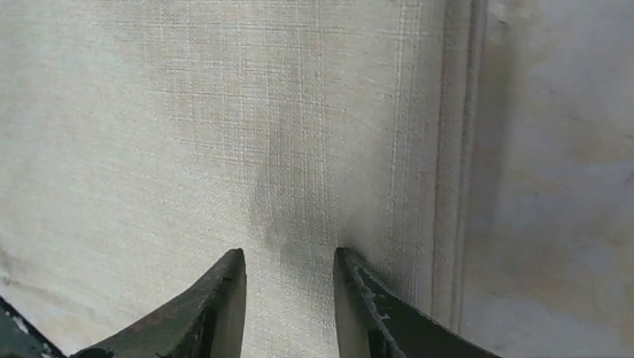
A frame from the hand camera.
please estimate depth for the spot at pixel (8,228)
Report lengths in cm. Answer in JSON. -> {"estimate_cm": 25.5}
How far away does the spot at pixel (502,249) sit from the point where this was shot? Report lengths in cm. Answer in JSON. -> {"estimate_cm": 12.7}
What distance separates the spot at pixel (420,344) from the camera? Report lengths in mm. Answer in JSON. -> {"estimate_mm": 79}
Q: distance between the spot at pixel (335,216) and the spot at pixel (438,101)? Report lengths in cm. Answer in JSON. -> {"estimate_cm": 4.6}
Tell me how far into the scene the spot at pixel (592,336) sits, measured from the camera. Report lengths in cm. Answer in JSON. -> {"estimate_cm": 12.3}
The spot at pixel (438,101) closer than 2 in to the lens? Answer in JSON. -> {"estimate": false}
